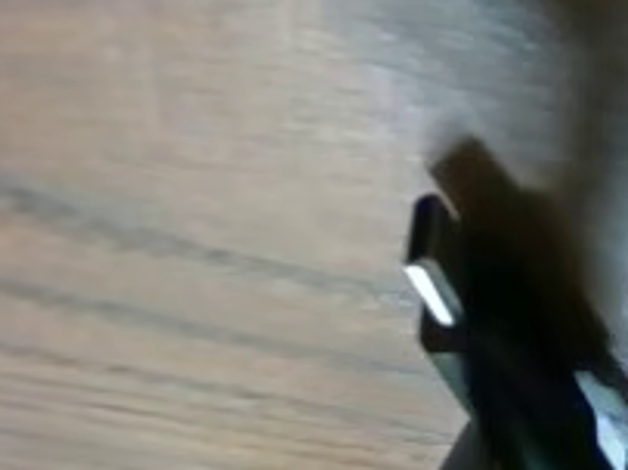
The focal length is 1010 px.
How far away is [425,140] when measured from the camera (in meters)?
0.074

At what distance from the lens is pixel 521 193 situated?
7.4cm

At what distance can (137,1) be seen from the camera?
7.4cm

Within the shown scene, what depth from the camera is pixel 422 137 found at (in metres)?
0.074

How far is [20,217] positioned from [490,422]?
0.159ft

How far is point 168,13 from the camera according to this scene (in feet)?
0.242

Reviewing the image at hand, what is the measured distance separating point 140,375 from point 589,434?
0.174ft

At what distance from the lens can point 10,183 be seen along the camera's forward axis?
0.099 m

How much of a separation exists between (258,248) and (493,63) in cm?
3.4

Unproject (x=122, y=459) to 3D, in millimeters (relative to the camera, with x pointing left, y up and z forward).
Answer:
(23, -28, 141)

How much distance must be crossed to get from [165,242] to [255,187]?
15 millimetres

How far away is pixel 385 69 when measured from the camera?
0.070 metres

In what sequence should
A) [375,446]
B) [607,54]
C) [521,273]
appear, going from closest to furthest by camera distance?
1. [607,54]
2. [521,273]
3. [375,446]

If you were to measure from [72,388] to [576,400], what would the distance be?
6.5 centimetres

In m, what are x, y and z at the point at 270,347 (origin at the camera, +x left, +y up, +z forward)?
(0.004, -0.011, 0.106)

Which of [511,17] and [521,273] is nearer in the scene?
[511,17]

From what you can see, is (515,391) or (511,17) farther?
(515,391)

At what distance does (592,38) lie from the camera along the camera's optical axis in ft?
0.199

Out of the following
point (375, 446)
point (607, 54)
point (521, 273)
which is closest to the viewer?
point (607, 54)

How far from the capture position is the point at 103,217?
0.098 metres

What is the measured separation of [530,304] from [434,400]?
22mm

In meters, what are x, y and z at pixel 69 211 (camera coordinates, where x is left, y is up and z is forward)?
(0.021, 0.002, 0.099)

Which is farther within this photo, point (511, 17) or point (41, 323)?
point (41, 323)
